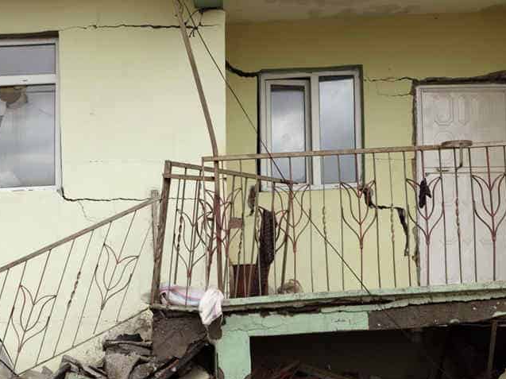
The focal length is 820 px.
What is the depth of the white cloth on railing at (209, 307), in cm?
545.3
